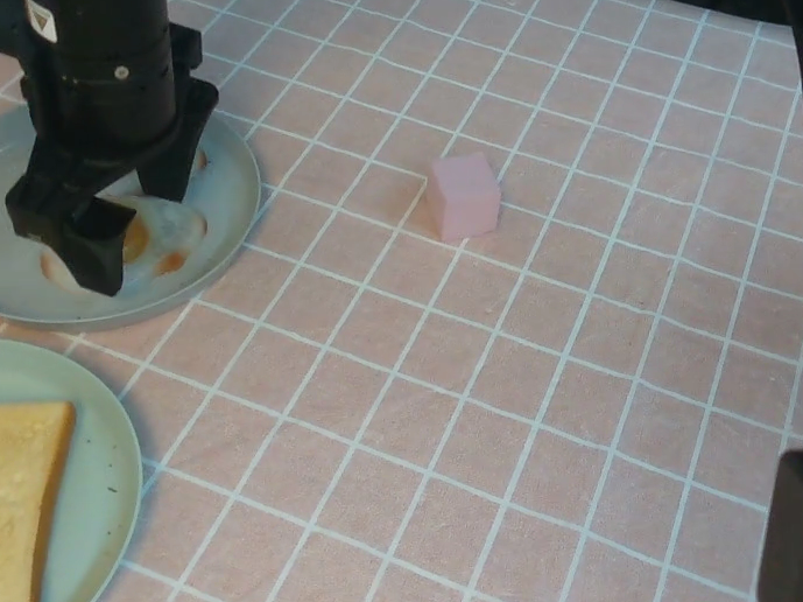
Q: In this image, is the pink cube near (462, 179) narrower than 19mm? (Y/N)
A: N
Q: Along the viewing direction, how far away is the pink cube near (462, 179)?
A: 638mm from the camera.
